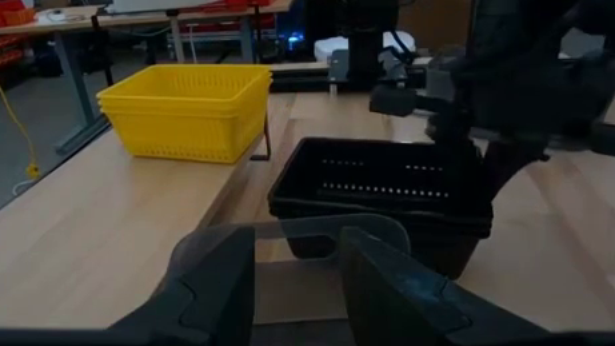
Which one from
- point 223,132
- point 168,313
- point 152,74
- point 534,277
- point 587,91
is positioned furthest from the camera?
point 152,74

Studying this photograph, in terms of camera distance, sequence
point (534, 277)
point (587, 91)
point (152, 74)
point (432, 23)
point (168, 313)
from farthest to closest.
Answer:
point (432, 23)
point (152, 74)
point (534, 277)
point (587, 91)
point (168, 313)

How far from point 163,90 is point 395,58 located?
0.418 meters

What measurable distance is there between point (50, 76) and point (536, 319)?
4991 millimetres

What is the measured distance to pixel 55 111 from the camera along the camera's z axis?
3.248 metres

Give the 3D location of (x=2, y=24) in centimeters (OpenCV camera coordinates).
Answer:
(-209.9, -102.1, 276.0)

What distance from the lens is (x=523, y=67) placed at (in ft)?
0.908

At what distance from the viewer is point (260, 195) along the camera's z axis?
0.462 m

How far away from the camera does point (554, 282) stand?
0.337 meters

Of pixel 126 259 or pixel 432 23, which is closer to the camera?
pixel 126 259

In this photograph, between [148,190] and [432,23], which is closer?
[148,190]

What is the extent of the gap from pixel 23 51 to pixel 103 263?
5000 mm

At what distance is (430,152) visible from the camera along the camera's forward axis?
0.372m

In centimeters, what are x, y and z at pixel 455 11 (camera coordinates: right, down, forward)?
(72.9, -80.3, 222.0)

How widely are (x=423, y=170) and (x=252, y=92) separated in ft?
0.590

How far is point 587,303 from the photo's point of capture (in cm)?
31.9

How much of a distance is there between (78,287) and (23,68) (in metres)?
4.992

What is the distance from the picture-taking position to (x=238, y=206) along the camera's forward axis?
1.448 feet

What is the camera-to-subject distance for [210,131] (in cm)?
40.9

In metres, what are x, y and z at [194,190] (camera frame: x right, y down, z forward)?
(-0.104, 0.016, 0.385)

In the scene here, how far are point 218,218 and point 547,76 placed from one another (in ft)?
0.965

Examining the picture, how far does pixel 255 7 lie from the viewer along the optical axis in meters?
2.129

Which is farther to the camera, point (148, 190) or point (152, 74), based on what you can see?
point (152, 74)
